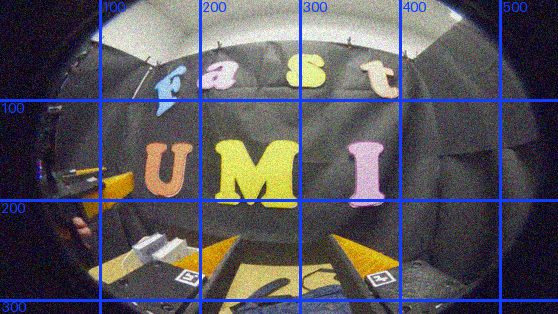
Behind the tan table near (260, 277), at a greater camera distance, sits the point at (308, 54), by 17.3 cm.
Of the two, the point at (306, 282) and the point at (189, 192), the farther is the point at (189, 192).
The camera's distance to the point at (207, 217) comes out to 67.8 cm.
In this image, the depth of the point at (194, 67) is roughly 73.8 cm.
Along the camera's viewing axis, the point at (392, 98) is 66.9 cm out.
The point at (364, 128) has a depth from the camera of 66.2 cm.
